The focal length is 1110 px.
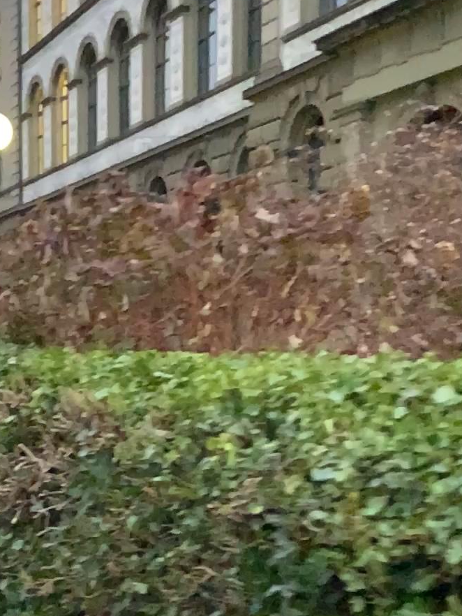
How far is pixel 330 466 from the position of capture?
269 centimetres

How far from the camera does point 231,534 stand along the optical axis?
9.57 ft

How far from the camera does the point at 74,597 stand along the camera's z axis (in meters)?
3.63

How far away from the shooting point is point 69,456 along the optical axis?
13.1ft

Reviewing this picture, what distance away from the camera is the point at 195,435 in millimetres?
3315

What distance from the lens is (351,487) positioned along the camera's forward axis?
257 centimetres
